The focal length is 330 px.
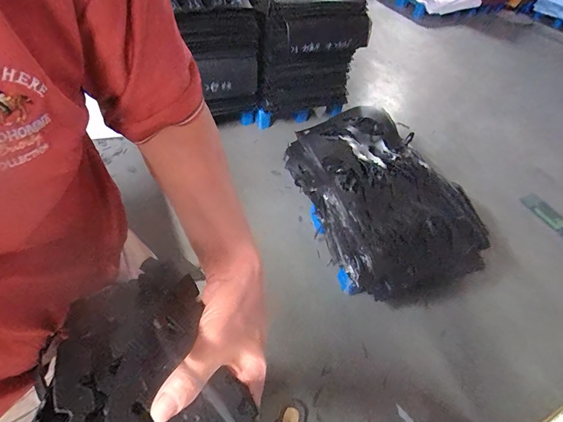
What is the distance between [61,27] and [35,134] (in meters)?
0.07

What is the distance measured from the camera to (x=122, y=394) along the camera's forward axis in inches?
9.03

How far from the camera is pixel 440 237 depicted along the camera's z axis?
4.119 feet

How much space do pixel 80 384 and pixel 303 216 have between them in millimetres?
1411

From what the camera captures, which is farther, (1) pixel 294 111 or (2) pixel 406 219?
(1) pixel 294 111

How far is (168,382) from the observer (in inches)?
8.92

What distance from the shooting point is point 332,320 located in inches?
51.89

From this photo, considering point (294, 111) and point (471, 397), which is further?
point (294, 111)

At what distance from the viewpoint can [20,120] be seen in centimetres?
17.0

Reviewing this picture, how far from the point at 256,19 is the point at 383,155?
983 millimetres

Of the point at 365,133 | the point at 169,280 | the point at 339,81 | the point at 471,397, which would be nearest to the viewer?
the point at 169,280

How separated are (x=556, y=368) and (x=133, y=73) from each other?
1638mm

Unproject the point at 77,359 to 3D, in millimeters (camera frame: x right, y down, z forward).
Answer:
(-144, 106, 233)

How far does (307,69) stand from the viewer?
198.3cm

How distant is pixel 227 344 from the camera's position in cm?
24.6

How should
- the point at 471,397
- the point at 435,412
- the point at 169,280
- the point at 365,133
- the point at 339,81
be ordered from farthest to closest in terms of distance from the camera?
the point at 339,81 → the point at 365,133 → the point at 471,397 → the point at 435,412 → the point at 169,280

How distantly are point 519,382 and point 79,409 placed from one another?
151.4 centimetres

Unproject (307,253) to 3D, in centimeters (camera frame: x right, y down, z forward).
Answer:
(11.9, 19.2, 150.1)

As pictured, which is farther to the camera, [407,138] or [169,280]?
[407,138]

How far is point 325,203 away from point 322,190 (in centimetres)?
5.6

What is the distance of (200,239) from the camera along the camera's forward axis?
31.7cm

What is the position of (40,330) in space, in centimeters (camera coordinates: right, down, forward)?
(-18.0, 8.9, 24.5)

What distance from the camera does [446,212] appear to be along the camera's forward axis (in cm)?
131.4
